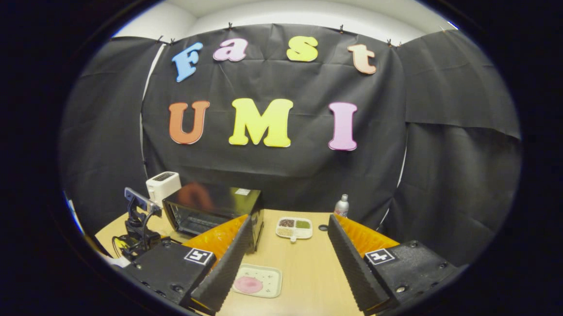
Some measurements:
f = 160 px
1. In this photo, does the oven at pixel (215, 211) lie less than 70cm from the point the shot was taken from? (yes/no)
Yes
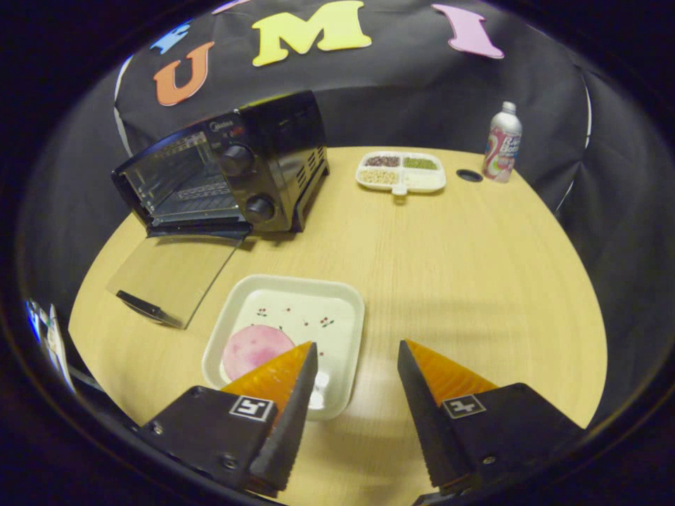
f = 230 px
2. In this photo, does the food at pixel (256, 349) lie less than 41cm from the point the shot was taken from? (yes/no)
Yes
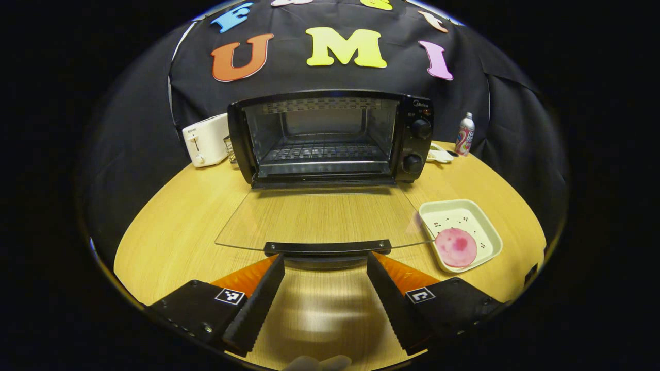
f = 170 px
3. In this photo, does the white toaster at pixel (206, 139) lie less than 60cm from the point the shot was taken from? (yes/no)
Yes
